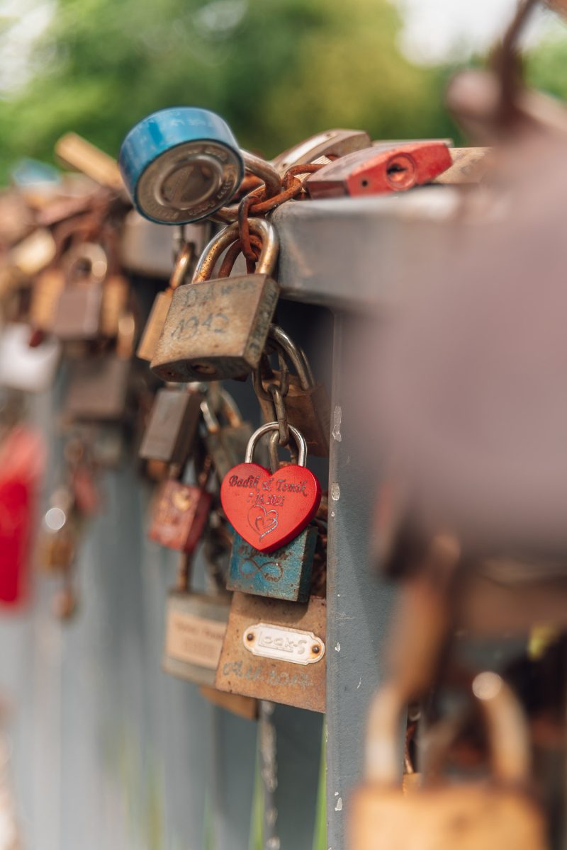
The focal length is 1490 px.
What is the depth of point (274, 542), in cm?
64.4
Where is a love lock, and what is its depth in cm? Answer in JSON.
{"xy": [269, 497], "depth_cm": 64.9}
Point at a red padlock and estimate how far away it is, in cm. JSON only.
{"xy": [380, 169], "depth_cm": 60.5}
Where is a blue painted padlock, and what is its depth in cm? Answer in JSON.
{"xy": [180, 165], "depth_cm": 62.1}
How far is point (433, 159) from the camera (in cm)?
61.8
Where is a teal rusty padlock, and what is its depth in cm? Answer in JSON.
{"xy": [273, 568], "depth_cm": 65.3}
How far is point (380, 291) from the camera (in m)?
0.509
